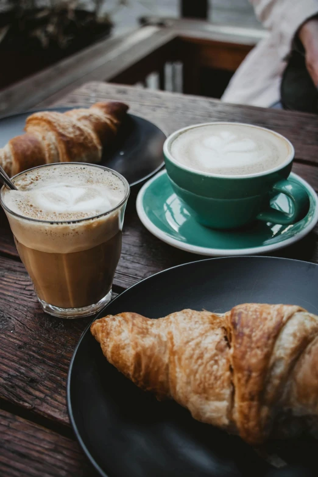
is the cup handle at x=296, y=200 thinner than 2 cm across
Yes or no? no
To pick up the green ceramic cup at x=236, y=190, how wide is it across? 11.0 cm
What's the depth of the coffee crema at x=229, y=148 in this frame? 57.3 cm
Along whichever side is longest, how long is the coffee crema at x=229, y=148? 10.1 cm
